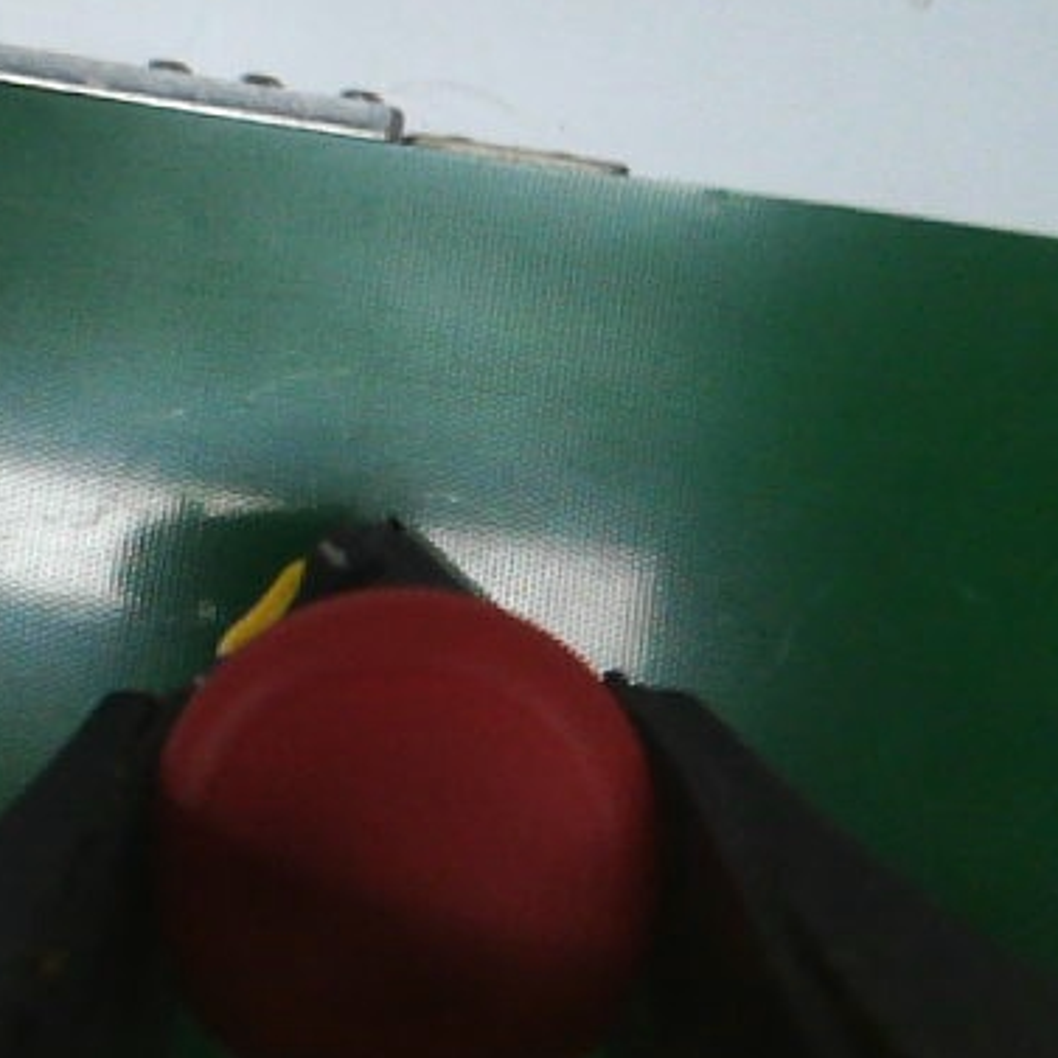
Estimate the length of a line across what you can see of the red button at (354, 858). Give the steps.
Real size: about 3.7 cm
Edges: (158, 858), (652, 858)
Size in the image = 652 - 158 = 494 px
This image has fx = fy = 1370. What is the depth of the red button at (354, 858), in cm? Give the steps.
Distance = focal length * real size / size in the image = 1370 * 3.7 / 494 = 10.3 cm
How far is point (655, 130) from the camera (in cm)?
26.8
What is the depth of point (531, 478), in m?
0.191
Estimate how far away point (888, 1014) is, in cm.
7.2
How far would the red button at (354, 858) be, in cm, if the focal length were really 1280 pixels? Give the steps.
Distance = focal length * real size / size in the image = 1280 * 3.7 / 494 = 9.6 cm
